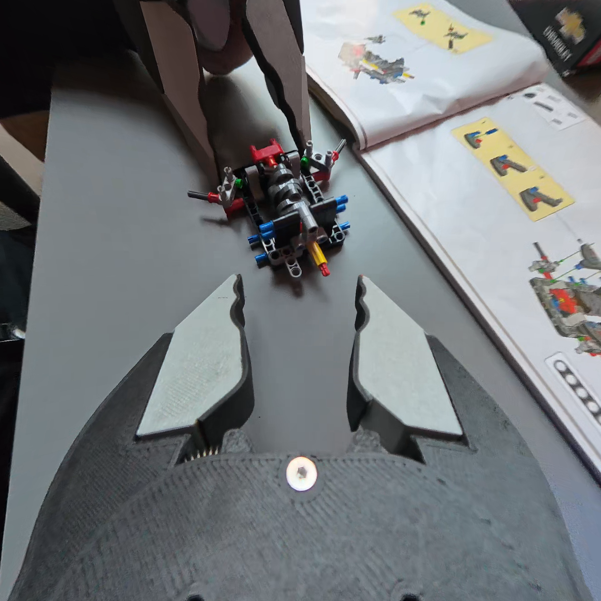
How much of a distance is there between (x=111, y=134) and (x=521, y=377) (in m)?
0.363

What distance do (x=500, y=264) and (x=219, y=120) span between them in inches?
10.08

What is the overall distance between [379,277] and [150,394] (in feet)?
0.488

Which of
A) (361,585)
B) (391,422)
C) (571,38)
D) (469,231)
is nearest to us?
(361,585)

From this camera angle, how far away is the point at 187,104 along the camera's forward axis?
16.3 centimetres

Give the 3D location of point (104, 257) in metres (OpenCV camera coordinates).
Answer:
(-0.142, -0.031, 0.183)

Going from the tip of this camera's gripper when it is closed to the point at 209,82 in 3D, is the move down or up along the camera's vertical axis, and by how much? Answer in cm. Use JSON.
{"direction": "up", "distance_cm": 19.6}

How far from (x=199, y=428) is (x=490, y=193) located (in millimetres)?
240

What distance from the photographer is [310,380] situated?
154mm

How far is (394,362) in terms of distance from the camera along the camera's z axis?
0.080 meters

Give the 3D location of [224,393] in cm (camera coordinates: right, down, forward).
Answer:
(-2.1, 2.6, 7.0)

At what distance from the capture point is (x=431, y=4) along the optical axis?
0.274 meters

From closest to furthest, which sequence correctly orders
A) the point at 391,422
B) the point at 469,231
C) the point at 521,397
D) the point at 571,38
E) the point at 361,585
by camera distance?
the point at 361,585
the point at 391,422
the point at 521,397
the point at 469,231
the point at 571,38

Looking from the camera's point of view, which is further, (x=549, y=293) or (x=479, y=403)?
(x=549, y=293)

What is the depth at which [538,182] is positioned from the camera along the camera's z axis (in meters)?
0.193

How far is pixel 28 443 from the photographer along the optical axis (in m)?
0.145

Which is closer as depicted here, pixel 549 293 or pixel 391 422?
pixel 391 422

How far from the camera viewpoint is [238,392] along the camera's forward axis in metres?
0.070

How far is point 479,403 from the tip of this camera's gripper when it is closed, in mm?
106

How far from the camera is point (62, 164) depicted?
0.212 meters

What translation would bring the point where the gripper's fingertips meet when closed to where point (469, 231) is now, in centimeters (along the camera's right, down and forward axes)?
(12.1, -3.5, 2.8)

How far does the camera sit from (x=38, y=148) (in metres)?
0.836

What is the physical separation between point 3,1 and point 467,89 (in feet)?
1.274

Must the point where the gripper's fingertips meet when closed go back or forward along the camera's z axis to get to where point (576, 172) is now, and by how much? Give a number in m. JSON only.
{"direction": "forward", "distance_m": 0.042}

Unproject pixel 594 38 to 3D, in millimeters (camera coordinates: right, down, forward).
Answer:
(246, -219, 211)

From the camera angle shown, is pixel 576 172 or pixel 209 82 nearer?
pixel 576 172

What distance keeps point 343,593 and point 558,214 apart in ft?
0.839
